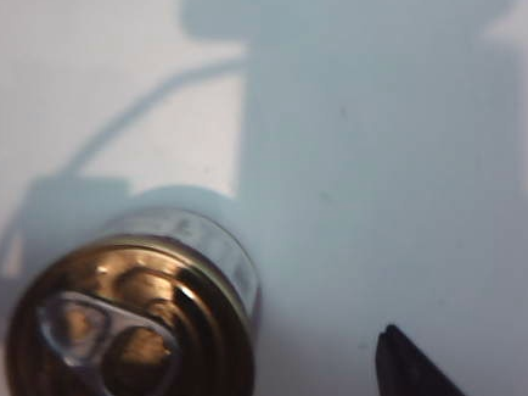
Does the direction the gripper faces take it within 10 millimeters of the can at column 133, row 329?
No
